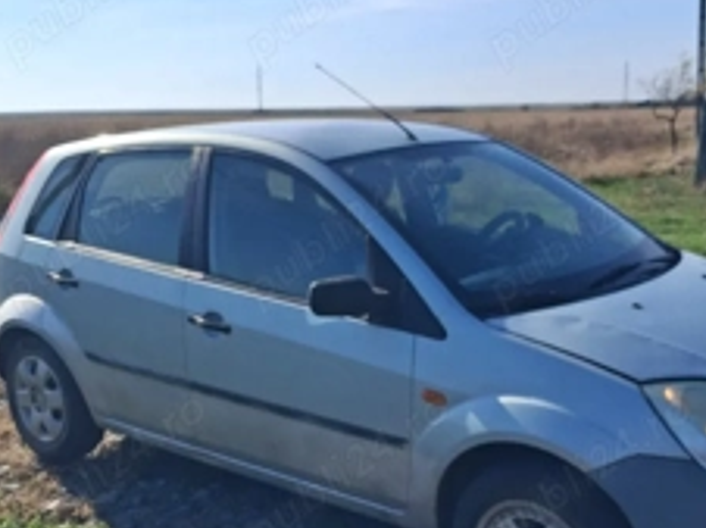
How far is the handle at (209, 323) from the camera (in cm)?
336.4
